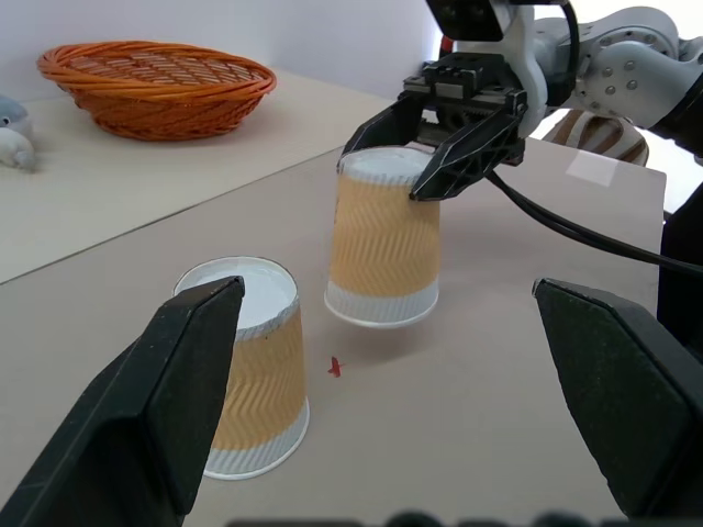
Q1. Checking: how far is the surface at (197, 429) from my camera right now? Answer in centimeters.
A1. 7.3 centimeters

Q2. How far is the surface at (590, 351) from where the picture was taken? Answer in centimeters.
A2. 7.9 centimeters

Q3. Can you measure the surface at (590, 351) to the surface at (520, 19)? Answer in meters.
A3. 0.227 meters

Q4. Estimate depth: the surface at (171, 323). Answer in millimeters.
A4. 72 millimeters

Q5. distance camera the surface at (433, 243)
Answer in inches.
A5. 9.3 inches

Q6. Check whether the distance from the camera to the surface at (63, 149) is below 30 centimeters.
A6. no

